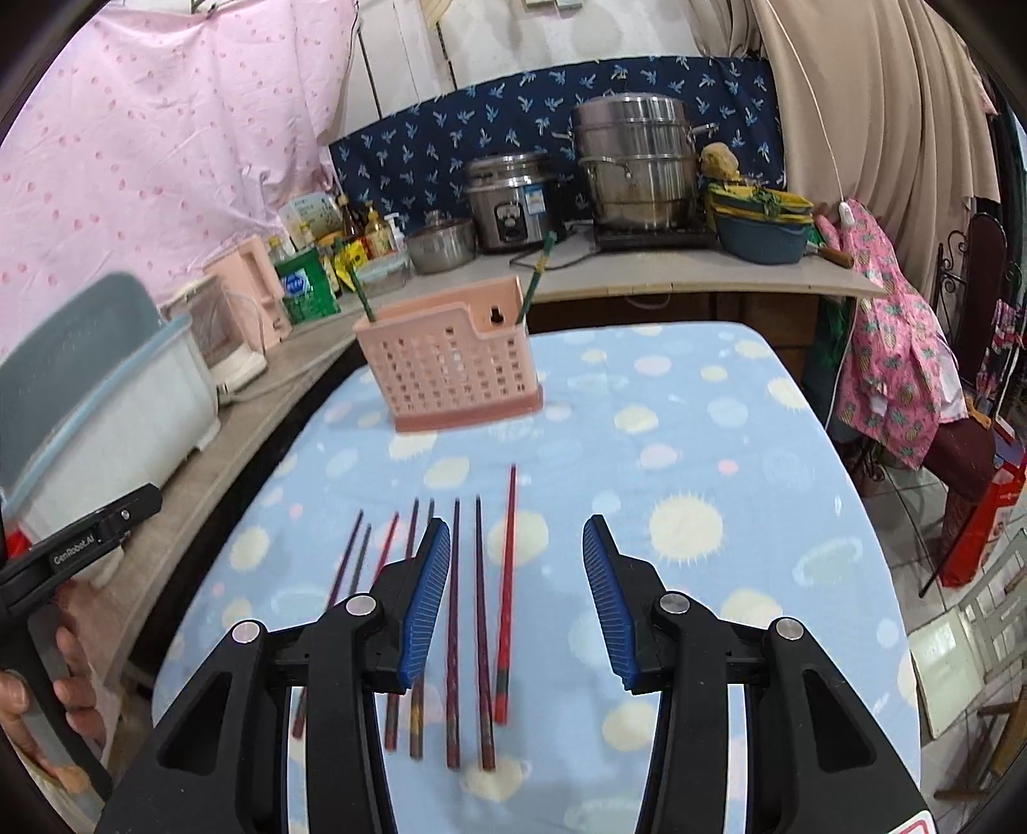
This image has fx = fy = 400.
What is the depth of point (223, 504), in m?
0.421
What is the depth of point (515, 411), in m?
0.464
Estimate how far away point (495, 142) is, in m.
0.978
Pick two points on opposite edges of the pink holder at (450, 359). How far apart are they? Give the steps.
Physical size ≈ 16.1 cm
Edge pixels: (434, 294), (462, 426)
Apparent size = √((462 - 434)² + (426 - 294)²) = 135 px
